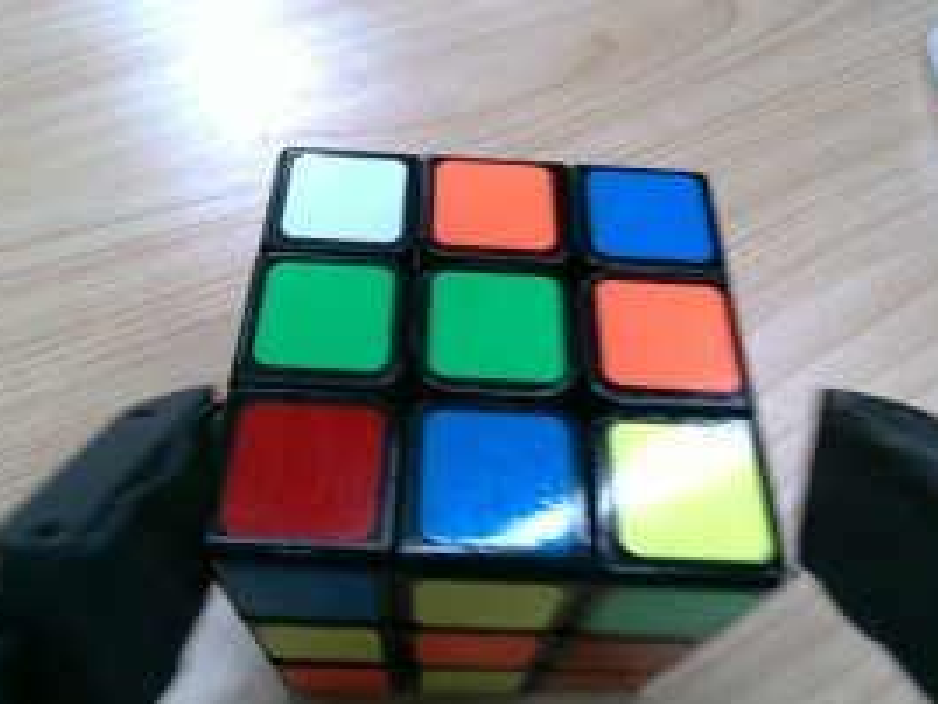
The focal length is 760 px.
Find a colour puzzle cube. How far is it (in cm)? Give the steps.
Pixel: (491, 527)
Opposite edges: (225, 420), (754, 420)
Size in the image = 754 − 225 = 529 px
True size ≈ 4.8 cm
Distance from the camera = focal length × true size / size in the image = 760 × 4.8 / 529 = 6.9 cm
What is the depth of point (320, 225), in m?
0.08
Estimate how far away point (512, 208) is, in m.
0.08
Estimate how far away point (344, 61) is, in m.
0.20
